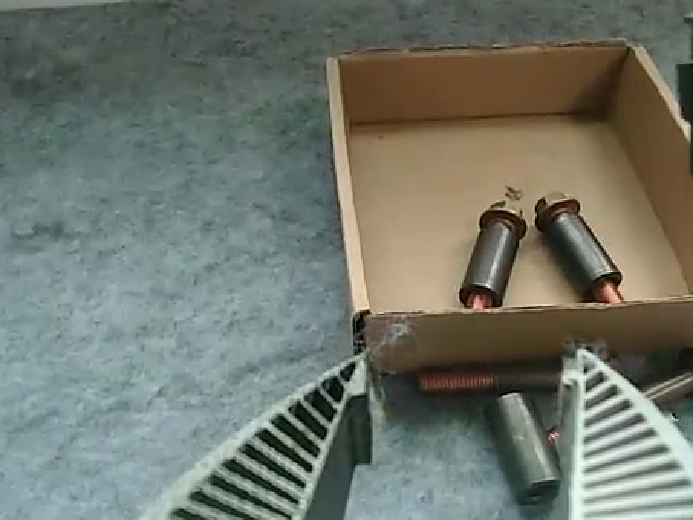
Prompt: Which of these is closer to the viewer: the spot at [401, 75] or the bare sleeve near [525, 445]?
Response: the bare sleeve near [525, 445]

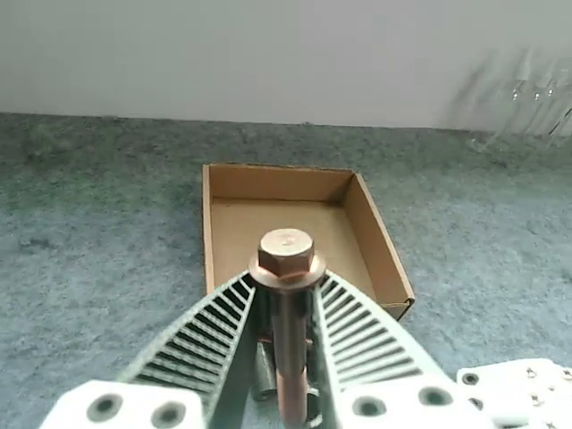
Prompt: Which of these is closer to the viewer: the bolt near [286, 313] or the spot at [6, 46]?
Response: the bolt near [286, 313]

